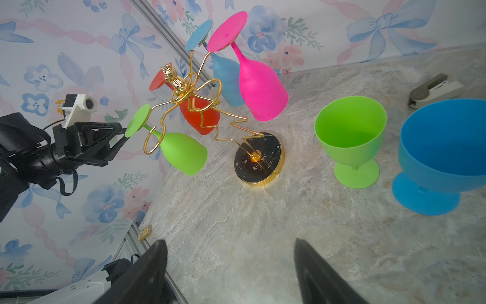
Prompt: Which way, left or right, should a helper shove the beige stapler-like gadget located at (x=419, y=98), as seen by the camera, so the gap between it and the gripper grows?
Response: right

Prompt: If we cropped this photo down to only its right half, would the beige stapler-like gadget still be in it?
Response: yes

